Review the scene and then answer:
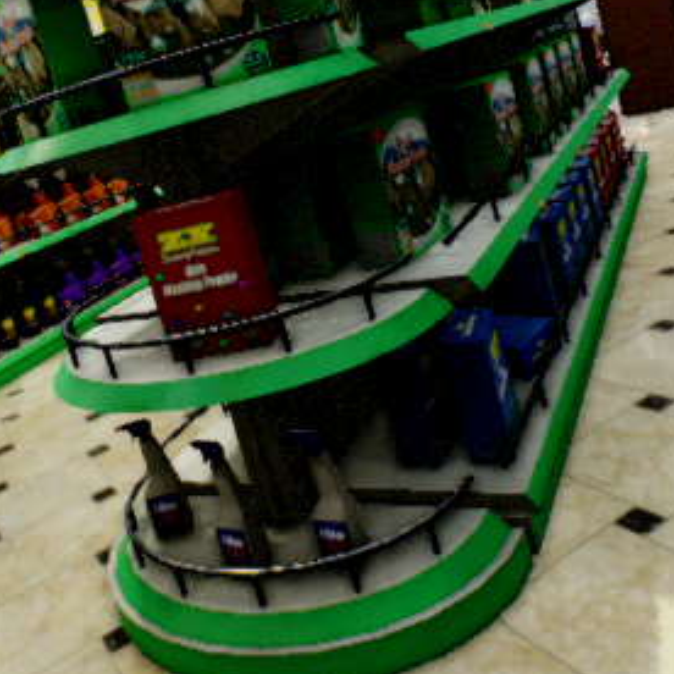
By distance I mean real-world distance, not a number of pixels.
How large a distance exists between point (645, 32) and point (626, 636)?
23.2ft

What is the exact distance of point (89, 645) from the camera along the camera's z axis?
2.27 meters

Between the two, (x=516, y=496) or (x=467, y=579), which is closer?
(x=467, y=579)

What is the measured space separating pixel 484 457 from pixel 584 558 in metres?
0.34

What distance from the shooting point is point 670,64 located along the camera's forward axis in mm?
7529

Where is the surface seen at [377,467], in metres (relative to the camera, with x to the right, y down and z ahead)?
(0.11, 0.36, 2.45)

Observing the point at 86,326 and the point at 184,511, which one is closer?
the point at 184,511

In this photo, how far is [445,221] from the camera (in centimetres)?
237

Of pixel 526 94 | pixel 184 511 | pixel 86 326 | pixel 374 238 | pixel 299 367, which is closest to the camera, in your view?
pixel 299 367

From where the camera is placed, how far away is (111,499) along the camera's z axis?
3.03 metres

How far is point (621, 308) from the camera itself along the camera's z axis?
3.48 metres

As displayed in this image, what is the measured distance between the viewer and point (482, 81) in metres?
2.51

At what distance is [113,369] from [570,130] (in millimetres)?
2441

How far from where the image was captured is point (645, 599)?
6.43ft

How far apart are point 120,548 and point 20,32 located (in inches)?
60.3

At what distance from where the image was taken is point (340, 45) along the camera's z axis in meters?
1.95

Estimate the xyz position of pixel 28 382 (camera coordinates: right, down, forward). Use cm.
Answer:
(-188, 25, 471)

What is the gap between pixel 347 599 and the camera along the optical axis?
1.95 metres

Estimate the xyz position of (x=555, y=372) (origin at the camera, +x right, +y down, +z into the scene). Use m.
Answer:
(0.71, 0.09, 2.74)

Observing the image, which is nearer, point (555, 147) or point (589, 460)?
point (589, 460)

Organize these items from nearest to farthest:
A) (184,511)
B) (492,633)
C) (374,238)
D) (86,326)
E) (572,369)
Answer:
1. (492,633)
2. (374,238)
3. (184,511)
4. (572,369)
5. (86,326)

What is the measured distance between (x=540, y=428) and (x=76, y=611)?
1.46 metres

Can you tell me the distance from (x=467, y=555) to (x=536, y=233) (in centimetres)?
140
